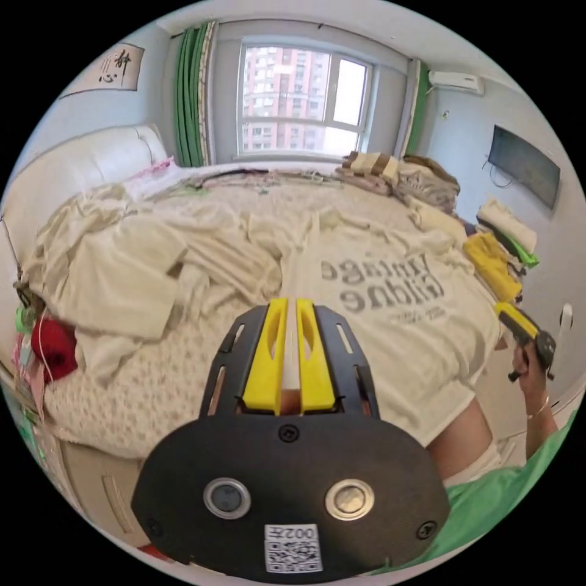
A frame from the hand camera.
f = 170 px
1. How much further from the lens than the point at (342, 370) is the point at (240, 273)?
236 millimeters
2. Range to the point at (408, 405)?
214 millimeters
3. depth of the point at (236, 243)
347 millimeters
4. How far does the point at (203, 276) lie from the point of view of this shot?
270 millimeters
